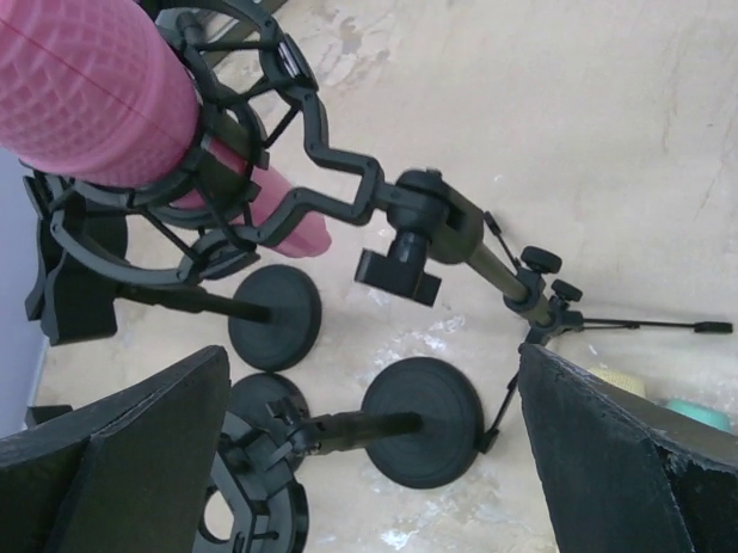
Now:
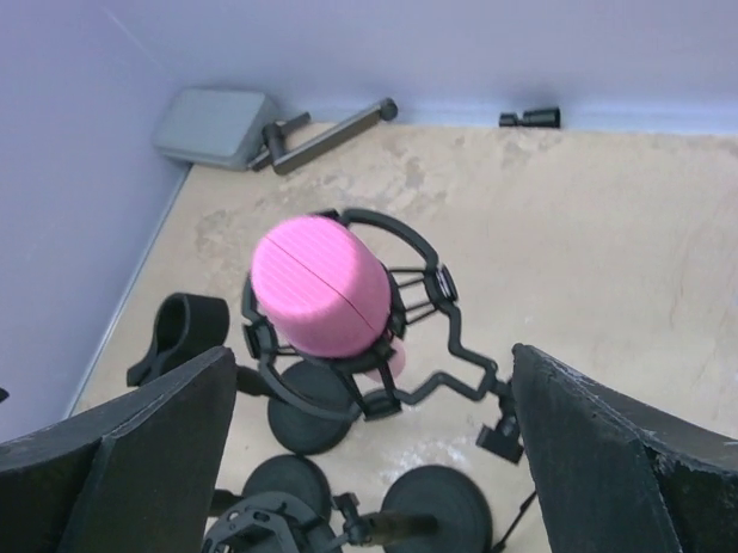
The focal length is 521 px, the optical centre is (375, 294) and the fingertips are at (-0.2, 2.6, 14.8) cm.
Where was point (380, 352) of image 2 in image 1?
[215, 180]
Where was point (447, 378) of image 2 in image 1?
[308, 194]
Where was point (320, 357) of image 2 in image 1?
[92, 183]
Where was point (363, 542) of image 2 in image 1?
[310, 449]
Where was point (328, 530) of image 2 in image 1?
[270, 442]
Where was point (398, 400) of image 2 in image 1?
[250, 243]
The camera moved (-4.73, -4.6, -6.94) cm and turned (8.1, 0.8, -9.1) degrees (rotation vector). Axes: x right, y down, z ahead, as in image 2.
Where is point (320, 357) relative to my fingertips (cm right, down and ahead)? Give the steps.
Match in image 1: (92, 183)
Lens distortion: small
Without the rotation = (92, 183) rotated by (-8.1, -0.8, 9.1) degrees = (105, 215)
Disparity in x = 105 − 320 = -215 px
Pixels from centre = 105 − 375 = -270 px
Depth = (focal length × move right − pixels from centre × move ahead) / disparity = (521 × (-4.73) − (-270) × (-6.94)) / (-215) = (-2464.33 − 1873.8) / (-215) = -4338.13 / (-215) = 20.2 cm
Right of the camera = (x − centre x) × depth / focal length = (320 − 375) × 20.2 / 521 = -2.1 cm
Down from the camera = (y − centre y) × depth / focal length = (357 − 294) × 20.2 / 521 = 2.4 cm
From the fingertips = (right, down, depth) − fingertips = (-2.1, 2.4, 20.2) − (-0.2, 2.6, 14.8) = (-1.9, -0.2, 5.4) cm
Between the fingers? no
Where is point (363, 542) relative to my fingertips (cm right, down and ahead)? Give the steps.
Match in image 1: (310, 449)
Lens distortion: small
Without the rotation = (310, 449) rotated by (-8.1, -0.8, 9.1) degrees = (268, 520)
Disparity in x = 268 − 363 = -95 px
Pixels from centre = 268 − 375 = -107 px
Depth = (focal length × move right − pixels from centre × move ahead) / disparity = (521 × (-4.73) − (-107) × (-6.94)) / (-95) = (-2464.33 − 742.58) / (-95) = -3206.91 / (-95) = 33.8 cm
Right of the camera ≈ -0.8 cm
Down from the camera ≈ 16.2 cm
From the fingertips = (right, down, depth) − fingertips = (-0.8, 16.2, 33.8) − (-0.2, 2.6, 14.8) = (-0.6, 13.6, 19.0) cm
Between the fingers? no
